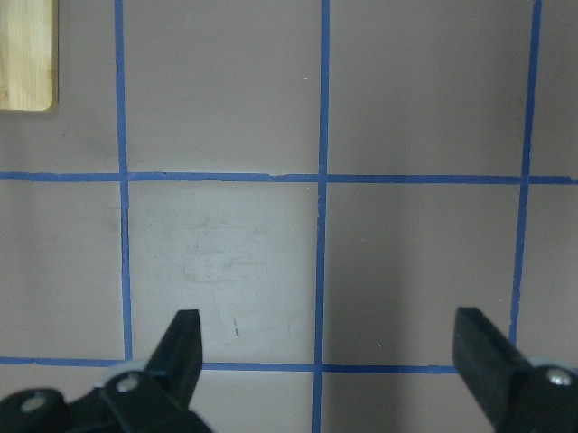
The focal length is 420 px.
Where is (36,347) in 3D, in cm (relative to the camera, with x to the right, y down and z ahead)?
(-31.6, 16.1, 51.8)

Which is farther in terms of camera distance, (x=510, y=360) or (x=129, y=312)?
(x=129, y=312)

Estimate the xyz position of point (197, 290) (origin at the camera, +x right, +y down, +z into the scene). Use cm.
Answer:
(-11.5, 8.8, 51.2)

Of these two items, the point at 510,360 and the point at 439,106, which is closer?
the point at 510,360

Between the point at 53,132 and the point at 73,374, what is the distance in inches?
11.78

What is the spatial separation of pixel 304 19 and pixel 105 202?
12.70 inches

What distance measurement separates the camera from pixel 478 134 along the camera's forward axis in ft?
1.656

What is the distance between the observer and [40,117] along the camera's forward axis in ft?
1.644

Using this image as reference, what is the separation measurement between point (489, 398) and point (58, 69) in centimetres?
55.1

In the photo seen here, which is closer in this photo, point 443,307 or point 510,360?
point 510,360

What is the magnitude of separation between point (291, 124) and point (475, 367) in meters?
0.409

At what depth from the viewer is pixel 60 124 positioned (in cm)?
50.1

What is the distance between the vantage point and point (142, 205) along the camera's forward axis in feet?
1.665

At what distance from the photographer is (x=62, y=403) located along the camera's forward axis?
0.311 ft

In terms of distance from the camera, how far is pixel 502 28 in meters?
0.501

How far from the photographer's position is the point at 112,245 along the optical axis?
510 millimetres

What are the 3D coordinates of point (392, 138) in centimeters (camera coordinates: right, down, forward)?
(12.1, -9.6, 50.3)

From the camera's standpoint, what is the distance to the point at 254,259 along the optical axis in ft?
1.672

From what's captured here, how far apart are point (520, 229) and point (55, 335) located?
1.916 ft

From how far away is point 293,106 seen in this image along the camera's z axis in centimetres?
49.7

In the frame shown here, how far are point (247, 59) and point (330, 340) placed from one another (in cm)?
35.2
